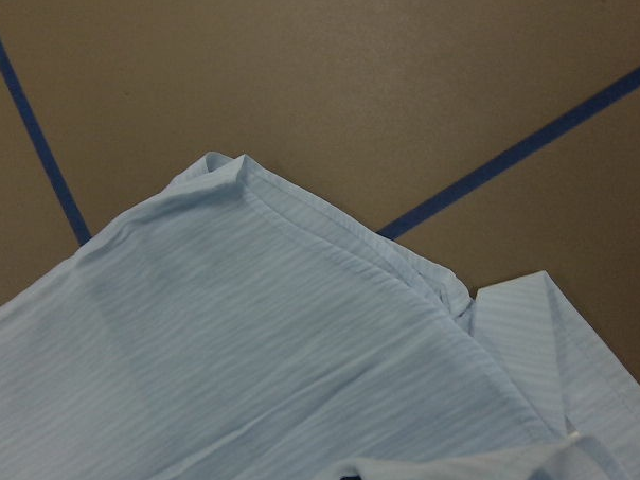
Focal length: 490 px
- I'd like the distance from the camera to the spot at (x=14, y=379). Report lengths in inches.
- The estimated depth of the spot at (x=14, y=379) from the camera is 12.5 in.
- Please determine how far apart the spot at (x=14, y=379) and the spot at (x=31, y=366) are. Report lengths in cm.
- Taking depth into account, the spot at (x=14, y=379) and the spot at (x=31, y=366) are 1.4 cm apart.
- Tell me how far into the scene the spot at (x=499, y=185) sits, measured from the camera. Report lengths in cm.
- In this image, the depth of the spot at (x=499, y=185) is roughly 29.0 cm.
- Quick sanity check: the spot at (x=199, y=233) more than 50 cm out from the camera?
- No
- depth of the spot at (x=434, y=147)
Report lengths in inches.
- In camera coordinates, the spot at (x=434, y=147) has a depth of 11.9 in.
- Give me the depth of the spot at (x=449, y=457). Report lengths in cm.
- The distance from the camera to the spot at (x=449, y=457) is 26.5 cm.
